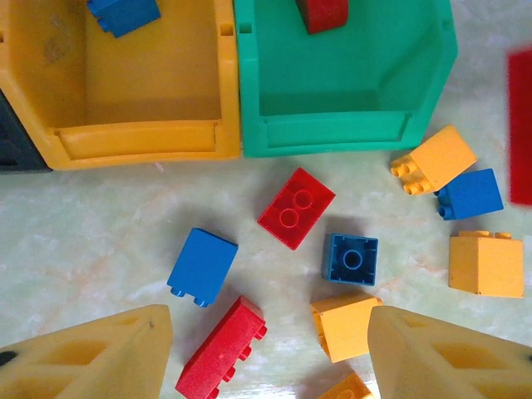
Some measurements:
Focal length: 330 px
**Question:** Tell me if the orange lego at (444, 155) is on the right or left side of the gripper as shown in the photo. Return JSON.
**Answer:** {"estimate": "right"}

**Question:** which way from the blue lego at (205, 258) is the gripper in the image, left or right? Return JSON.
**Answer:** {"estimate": "right"}

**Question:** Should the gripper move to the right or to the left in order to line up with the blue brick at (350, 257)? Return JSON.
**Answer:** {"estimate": "right"}

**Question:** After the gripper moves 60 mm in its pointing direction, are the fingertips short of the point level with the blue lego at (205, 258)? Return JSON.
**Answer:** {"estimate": true}

